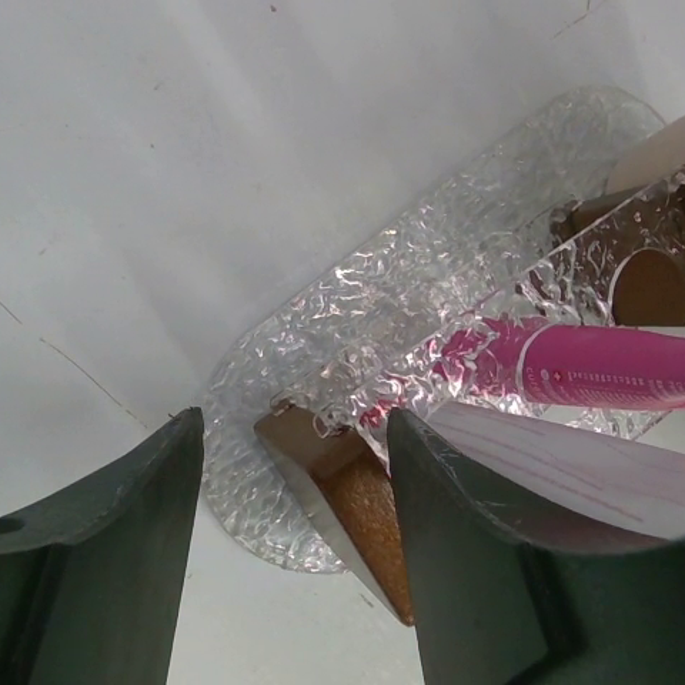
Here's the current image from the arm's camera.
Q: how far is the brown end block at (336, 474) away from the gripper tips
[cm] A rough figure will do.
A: 2 cm
